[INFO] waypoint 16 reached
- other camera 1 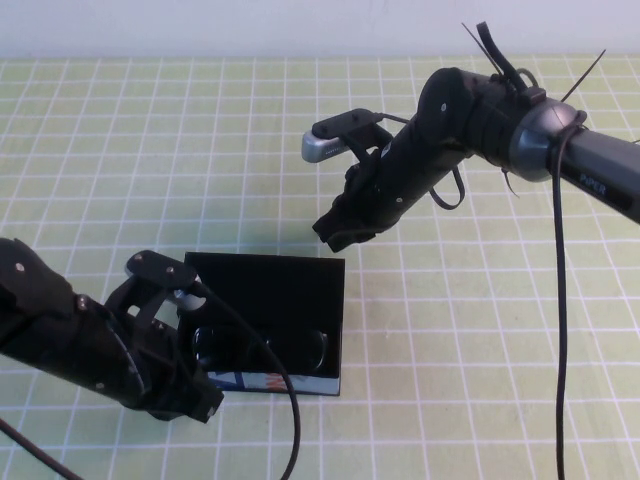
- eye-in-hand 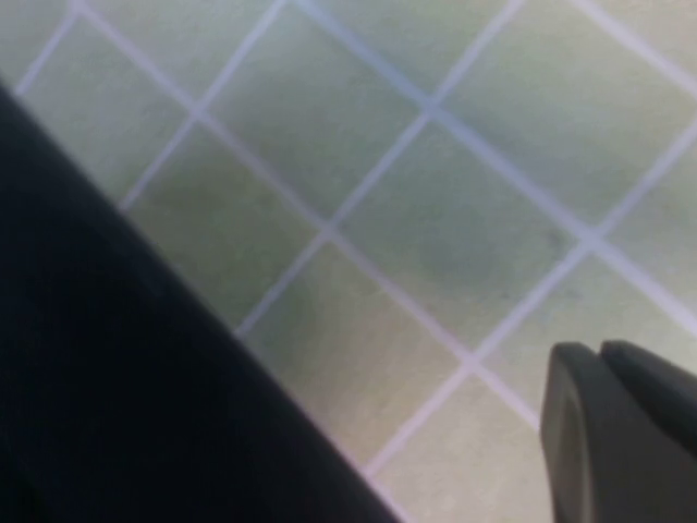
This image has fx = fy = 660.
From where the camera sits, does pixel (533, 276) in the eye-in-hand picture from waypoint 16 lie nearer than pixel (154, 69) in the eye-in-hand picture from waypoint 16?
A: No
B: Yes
B
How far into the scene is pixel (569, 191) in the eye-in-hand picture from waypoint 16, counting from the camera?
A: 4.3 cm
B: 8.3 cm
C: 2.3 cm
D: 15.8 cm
D
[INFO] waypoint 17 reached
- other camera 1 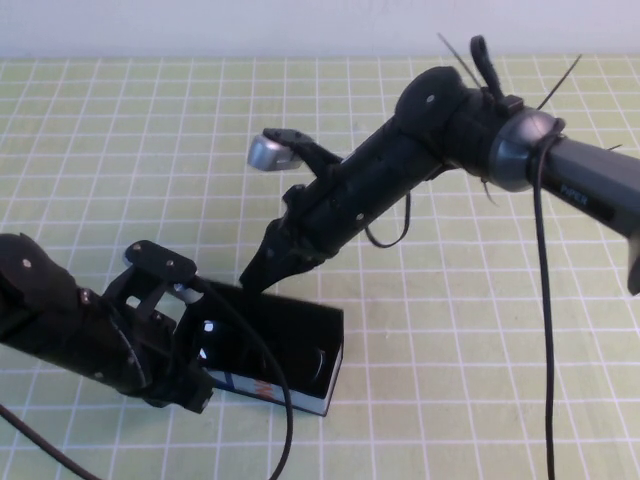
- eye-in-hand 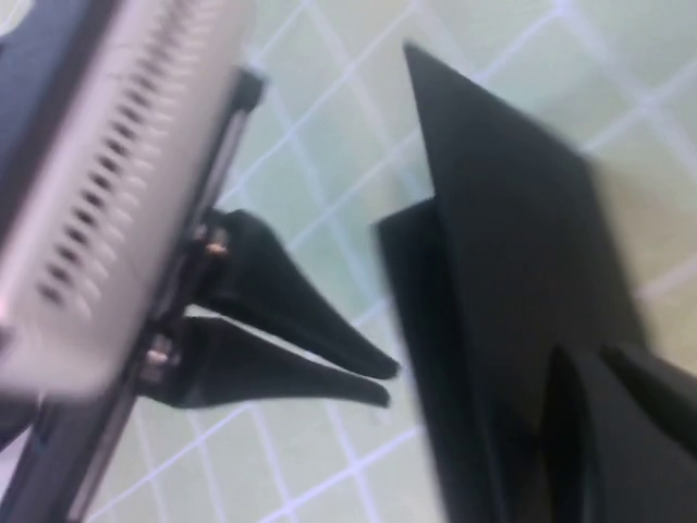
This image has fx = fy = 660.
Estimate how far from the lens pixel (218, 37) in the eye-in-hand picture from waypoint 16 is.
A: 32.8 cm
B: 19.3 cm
B
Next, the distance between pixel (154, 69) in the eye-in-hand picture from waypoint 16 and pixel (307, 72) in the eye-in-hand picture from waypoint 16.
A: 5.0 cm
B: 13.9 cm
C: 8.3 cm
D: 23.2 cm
A
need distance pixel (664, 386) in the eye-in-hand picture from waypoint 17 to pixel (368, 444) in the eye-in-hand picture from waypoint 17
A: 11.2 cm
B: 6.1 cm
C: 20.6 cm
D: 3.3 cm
C
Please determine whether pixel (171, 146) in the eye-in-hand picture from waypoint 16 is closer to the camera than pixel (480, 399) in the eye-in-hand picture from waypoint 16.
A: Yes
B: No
B
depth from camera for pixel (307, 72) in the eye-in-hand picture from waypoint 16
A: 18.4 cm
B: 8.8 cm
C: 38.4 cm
A
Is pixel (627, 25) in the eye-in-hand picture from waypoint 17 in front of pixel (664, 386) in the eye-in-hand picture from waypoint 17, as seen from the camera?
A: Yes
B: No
B
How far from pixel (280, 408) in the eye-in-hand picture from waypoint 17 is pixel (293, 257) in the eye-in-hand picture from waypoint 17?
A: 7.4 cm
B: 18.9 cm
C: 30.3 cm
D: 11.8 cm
A
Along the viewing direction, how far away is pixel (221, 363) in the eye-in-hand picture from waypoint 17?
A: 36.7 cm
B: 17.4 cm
B
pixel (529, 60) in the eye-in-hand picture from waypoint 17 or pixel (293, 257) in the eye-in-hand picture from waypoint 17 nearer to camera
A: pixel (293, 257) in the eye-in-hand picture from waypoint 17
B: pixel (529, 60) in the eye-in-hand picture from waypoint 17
B
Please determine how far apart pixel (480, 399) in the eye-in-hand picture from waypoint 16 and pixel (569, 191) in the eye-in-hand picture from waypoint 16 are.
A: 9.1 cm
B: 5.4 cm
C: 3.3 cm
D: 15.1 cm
B
